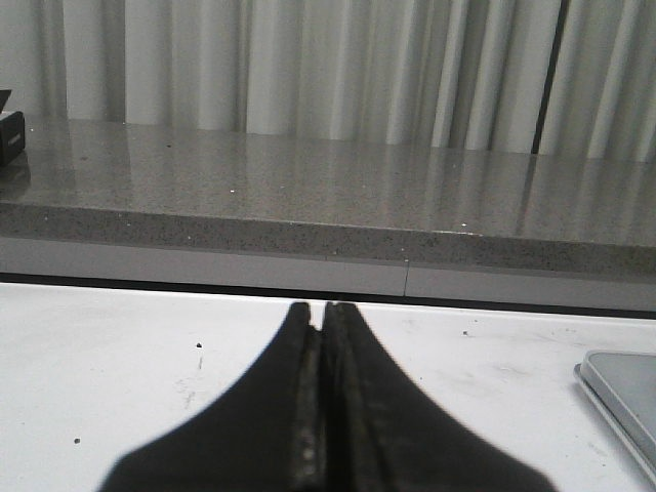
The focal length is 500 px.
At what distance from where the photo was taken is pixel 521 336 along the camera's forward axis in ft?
1.82

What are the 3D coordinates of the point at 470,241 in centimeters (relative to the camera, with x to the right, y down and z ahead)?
(16.4, 2.1, 58.1)

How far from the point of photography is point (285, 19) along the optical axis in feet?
3.56

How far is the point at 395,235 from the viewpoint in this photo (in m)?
0.58

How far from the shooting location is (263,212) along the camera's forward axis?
598mm

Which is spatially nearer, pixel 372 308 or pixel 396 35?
pixel 372 308

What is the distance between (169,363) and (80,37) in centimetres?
87.8

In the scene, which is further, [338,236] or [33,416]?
[338,236]

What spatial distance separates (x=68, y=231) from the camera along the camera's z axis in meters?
0.58

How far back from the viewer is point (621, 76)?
44.67 inches

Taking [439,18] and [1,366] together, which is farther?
[439,18]

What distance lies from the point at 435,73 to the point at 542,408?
87.6cm

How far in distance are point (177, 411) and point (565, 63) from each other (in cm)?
109.9

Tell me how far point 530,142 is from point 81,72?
101.8 centimetres

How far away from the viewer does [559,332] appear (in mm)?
568

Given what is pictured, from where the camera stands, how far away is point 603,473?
14.55 inches

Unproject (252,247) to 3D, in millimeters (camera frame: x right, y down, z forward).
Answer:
(-89, 28, 584)

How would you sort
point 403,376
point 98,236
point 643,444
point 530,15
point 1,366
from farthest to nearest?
point 530,15
point 98,236
point 1,366
point 643,444
point 403,376

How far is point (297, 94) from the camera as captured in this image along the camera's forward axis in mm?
1170

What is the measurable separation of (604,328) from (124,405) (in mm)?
516

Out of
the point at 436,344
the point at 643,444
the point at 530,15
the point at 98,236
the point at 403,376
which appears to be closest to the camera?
the point at 403,376

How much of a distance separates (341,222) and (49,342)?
31.8cm

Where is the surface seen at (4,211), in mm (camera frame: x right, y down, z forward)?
(-362, -13, 566)
